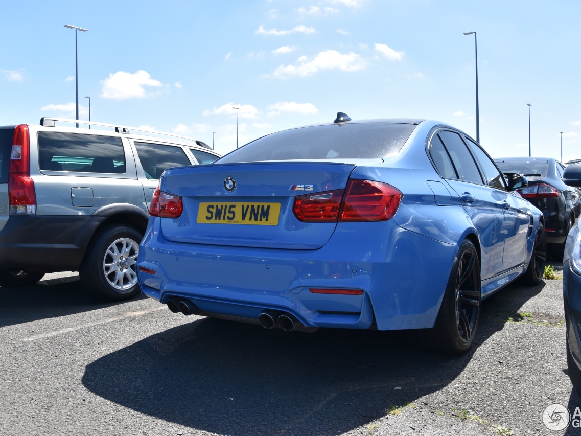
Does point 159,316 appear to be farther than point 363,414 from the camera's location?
Yes

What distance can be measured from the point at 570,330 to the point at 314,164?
1.44m

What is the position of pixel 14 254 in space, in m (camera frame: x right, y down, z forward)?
(-2.31, 0.31, 4.67)

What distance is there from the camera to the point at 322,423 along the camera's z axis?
2.55m

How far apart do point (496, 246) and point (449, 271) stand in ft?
3.91

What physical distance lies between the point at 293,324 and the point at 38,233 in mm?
2874

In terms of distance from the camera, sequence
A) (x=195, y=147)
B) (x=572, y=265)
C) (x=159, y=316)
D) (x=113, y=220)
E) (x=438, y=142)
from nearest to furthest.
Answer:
(x=572, y=265) → (x=438, y=142) → (x=159, y=316) → (x=113, y=220) → (x=195, y=147)

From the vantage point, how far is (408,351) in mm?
3626

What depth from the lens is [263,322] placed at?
2.95 m

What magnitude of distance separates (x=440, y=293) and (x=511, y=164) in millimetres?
6177

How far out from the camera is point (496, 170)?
16.3ft

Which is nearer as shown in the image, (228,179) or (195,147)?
(228,179)

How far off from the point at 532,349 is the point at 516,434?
1310 millimetres

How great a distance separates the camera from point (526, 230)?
5159mm

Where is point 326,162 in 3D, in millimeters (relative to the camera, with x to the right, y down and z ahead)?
(188, -290, 2949)

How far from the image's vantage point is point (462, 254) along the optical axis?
3337 mm

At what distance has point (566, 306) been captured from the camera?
2502mm

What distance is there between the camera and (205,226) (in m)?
3.24

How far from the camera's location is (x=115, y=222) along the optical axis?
216 inches

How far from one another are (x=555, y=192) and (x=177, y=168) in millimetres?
5789

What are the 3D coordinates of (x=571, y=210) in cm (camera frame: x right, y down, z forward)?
(398, -11, 794)

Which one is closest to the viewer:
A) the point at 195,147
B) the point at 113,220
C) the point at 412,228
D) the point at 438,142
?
the point at 412,228

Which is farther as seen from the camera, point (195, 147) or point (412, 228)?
point (195, 147)
